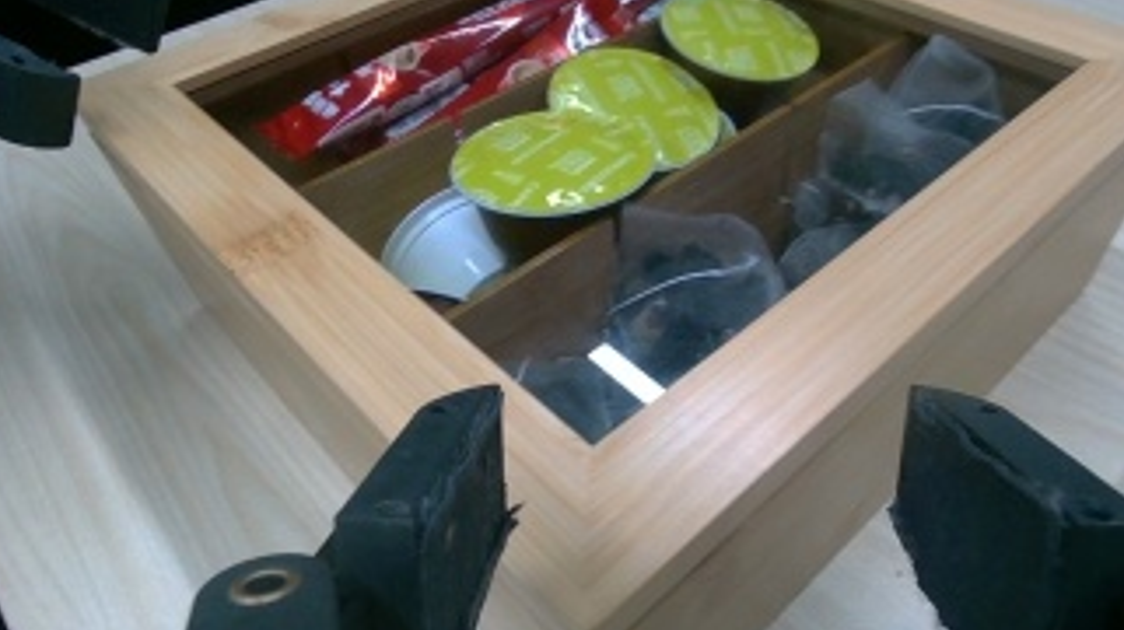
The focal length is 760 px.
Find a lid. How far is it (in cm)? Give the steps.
Location: (733, 29)
Endpoints: (667, 11), (813, 59)
Size in the image = sqrt((813 - 667)**2 + (59 - 11)**2) = 154 px
Physical size ~ 5.1 cm
Depth = focal length * physical size / size in the image = 760 * 5.1 / 154 = 25.2 cm
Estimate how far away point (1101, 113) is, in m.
0.19
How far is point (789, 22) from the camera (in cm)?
25.7
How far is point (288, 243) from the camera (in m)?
0.17
